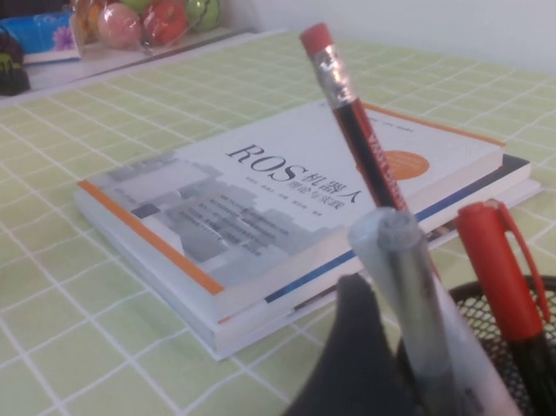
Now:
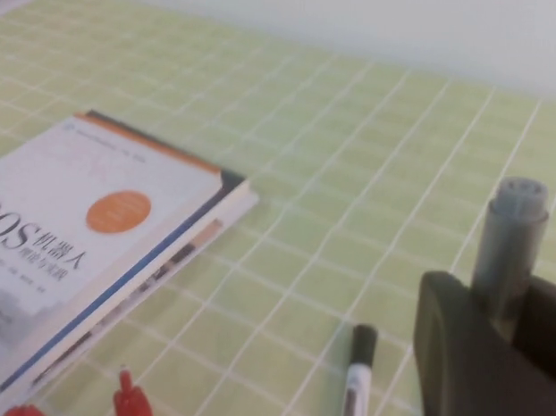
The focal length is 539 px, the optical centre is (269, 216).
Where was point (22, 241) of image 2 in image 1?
[290, 177]
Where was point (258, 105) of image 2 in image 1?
[517, 115]
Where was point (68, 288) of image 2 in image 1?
[347, 217]
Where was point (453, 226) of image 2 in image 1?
out of view
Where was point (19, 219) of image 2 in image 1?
[284, 161]
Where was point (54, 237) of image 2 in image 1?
[324, 177]
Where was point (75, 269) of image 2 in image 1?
[352, 202]
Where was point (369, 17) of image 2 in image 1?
out of view
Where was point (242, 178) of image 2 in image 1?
[526, 161]
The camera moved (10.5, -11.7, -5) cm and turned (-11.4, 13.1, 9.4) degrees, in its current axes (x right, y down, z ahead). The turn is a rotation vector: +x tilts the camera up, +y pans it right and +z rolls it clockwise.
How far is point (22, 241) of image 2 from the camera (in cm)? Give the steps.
In image 1: (290, 177)
Lens distortion: small
With the camera's turn undone = (290, 177) rotated by (11.4, -13.1, -9.4) degrees = (148, 72)
Shift in y = 72 - 241 = -169 px
Pixels from centre = 72 - 216 = -144 px
Depth = (focal length * move down - pixels from centre * move ahead) / shift = (539 * (-11.7) - (-144) * (-5)) / (-169) = (-6306.3 - 720) / (-169) = -7026.3 / (-169) = 41.6 cm
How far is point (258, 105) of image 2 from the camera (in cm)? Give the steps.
In image 1: (517, 115)
Lens distortion: small
With the camera's turn undone = (517, 115) rotated by (11.4, -13.1, -9.4) degrees = (363, -20)
Shift in y = -20 - 105 = -125 px
Pixels from centre = -20 - 216 = -236 px
Depth = (focal length * move down - pixels from centre * move ahead) / shift = (539 * (-11.7) - (-236) * (-5)) / (-125) = (-6306.3 - 1180) / (-125) = -7486.3 / (-125) = 59.9 cm
